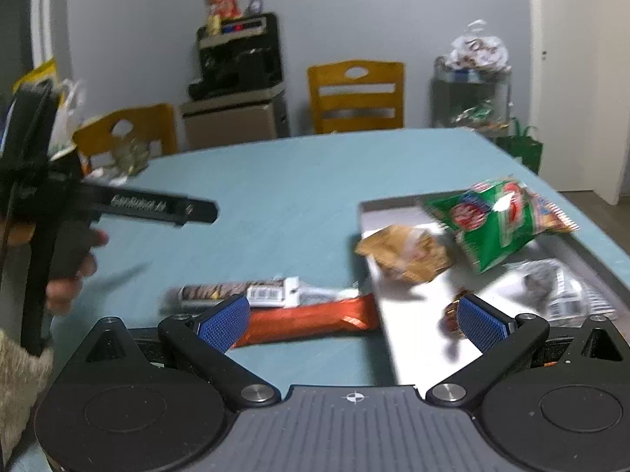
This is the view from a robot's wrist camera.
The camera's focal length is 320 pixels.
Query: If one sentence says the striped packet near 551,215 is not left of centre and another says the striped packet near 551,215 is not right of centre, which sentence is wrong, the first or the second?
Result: the second
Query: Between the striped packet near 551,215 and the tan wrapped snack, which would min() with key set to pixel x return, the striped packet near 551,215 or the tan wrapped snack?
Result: the tan wrapped snack
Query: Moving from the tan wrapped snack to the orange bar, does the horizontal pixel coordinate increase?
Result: no
